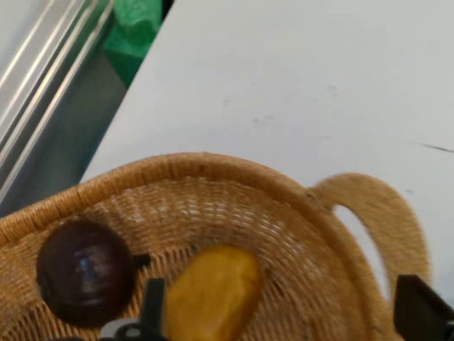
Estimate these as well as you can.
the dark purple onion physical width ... 0.076 m
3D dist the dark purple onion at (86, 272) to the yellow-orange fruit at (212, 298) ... 0.087 m
